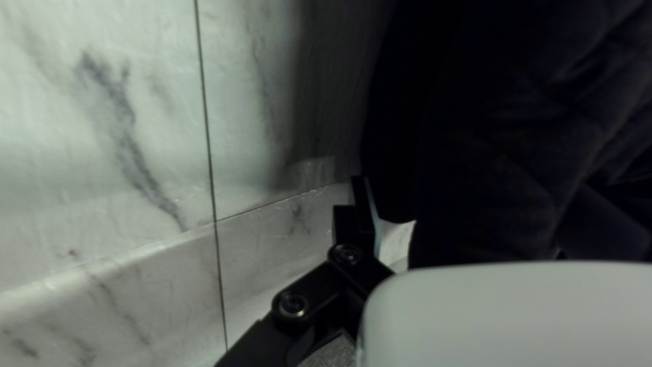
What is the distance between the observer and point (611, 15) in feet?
0.283

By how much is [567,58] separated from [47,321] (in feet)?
0.592

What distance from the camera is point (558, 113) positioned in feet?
0.309

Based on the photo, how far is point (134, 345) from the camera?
155mm

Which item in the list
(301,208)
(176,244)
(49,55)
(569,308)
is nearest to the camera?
(569,308)

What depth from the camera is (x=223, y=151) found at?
134mm

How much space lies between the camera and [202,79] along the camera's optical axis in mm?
117

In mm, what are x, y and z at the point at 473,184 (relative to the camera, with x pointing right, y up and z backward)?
(45, 0, -101)

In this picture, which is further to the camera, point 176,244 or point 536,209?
point 176,244

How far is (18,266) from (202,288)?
69 millimetres

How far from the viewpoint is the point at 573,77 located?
9.3cm

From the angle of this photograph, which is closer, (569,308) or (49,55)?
(569,308)

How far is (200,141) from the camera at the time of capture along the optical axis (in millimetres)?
127

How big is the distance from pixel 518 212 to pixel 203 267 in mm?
124

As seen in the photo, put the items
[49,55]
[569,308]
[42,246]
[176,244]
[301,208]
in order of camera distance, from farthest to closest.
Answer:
[301,208] → [176,244] → [42,246] → [49,55] → [569,308]

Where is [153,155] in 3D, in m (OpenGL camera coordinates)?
(-0.054, 0.010, -0.119)

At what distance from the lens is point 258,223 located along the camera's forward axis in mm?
163

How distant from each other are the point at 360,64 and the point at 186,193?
0.292 ft

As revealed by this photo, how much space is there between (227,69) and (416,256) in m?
0.088

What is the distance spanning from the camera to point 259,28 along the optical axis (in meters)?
0.120

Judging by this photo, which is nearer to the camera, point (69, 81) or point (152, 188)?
point (69, 81)

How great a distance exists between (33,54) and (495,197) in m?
0.126

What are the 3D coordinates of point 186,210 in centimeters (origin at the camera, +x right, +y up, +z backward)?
(-5.0, -1.0, -13.7)
